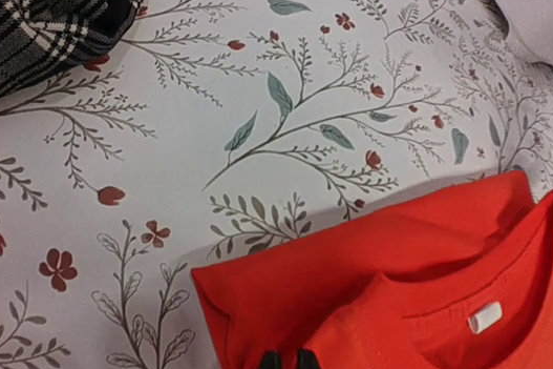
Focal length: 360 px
Of the two objects the white label near (484,319) and the orange cloth near (379,292), which is at the greater distance from the gripper's fingertips? Answer: The white label.
How should the gripper move sideways to get away from the plaid garment near (45,2): to the left or to the right? Answer: Right.
do the fingertips overshoot the plaid garment near (45,2) when the gripper goes 3 centimetres forward? Answer: No.
With respect to the picture, does the white label near (484,319) head down or up to reach the plaid garment near (45,2)? Answer: Up.
